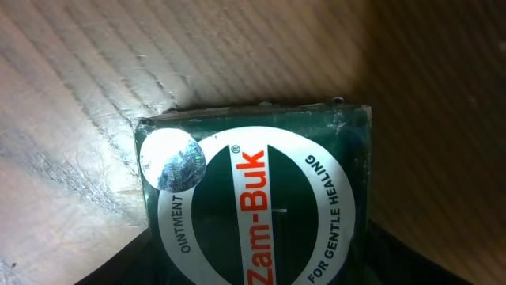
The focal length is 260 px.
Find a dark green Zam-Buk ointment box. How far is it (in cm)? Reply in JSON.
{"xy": [255, 173], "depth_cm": 6.6}
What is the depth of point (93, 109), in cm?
8.8
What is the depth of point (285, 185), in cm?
6.7
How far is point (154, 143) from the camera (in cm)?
6.5
